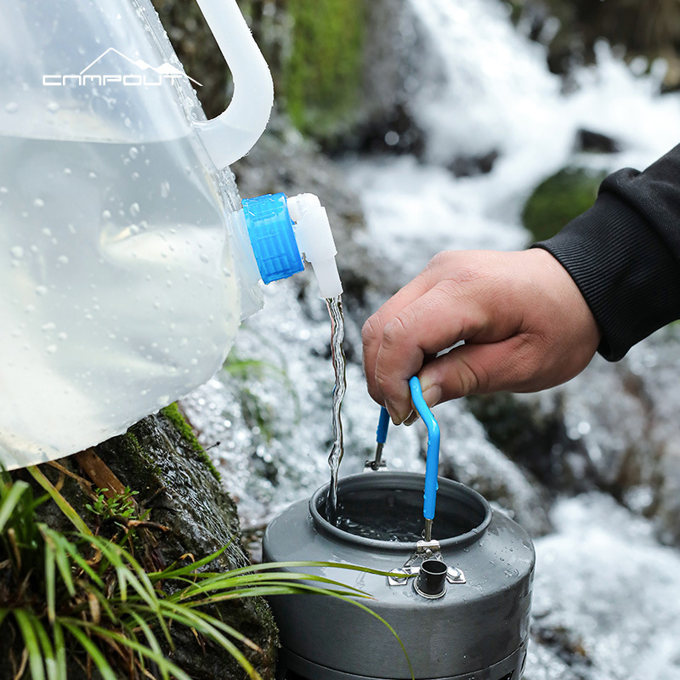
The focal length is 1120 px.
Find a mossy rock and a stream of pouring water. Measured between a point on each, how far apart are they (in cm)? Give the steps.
Mossy rock: at (560, 201), depth ≈ 186.8 cm
Stream of pouring water: at (337, 399), depth ≈ 61.1 cm
Gap across the image ≈ 45.4 cm
Depth gap = 186.8 - 61.1 = 125.7 cm
Straight-line distance = √(gap across the image² + depth gap²) = √(45.4² + 125.7²) = 133.6 cm
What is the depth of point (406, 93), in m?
2.341
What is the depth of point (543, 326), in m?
0.625
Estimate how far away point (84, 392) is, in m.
0.528
